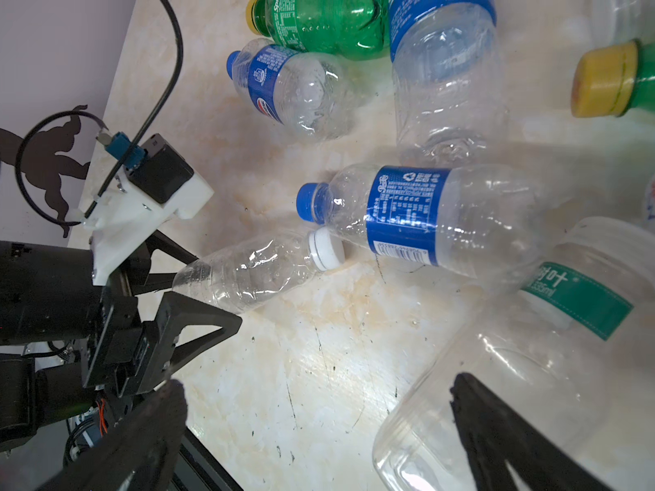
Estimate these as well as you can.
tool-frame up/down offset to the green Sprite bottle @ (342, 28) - up by 4.9 inches
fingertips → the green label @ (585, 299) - 5.0 inches
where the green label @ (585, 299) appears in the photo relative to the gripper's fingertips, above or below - above
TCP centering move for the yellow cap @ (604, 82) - right by 5.5 inches, up by 3.5 inches
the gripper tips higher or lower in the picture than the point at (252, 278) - lower
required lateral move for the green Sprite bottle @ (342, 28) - right
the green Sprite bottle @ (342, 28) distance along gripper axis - 7.6 inches
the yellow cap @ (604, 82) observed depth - 5.2 inches
